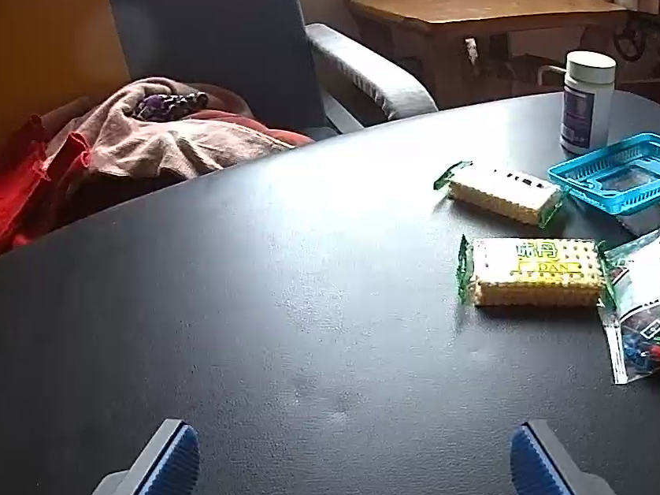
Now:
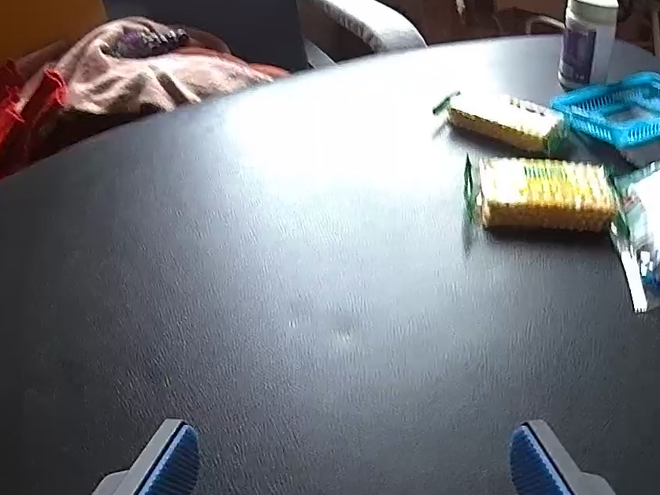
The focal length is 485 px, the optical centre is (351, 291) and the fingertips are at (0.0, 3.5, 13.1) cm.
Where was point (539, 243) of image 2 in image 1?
[528, 320]
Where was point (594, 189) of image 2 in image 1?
[582, 264]
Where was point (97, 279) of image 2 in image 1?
[119, 346]
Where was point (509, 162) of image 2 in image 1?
[501, 241]
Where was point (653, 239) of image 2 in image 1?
[638, 312]
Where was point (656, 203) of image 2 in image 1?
[643, 276]
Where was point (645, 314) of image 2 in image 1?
[625, 386]
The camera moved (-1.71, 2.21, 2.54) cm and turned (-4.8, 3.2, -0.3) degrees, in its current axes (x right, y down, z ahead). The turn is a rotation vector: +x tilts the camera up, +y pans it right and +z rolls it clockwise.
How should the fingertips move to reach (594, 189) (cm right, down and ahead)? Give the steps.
Same point in image 1: (582, 264)
Lens distortion: too large to triangulate
Estimated depth: about 27.6 cm
Right of the camera: about 15.4 cm
Down from the camera: about -6.5 cm
Offset = (right, down, depth) - fingertips = (15.4, -6.5, 27.6) - (0.0, 3.5, 13.1) = (15.4, -10.0, 14.5) cm
Is that point where the fingertips would close? no
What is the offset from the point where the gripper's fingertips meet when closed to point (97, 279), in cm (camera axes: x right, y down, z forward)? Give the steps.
Same point in image 1: (119, 346)
Lens distortion: too large to triangulate
Estimated depth: about 29.0 cm
Right of the camera: about -16.9 cm
Down from the camera: about -0.8 cm
Offset = (right, down, depth) - fingertips = (-16.9, -0.8, 29.0) - (0.0, 3.5, 13.1) = (-16.9, -4.3, 15.9) cm
Is that point where the fingertips would close? no
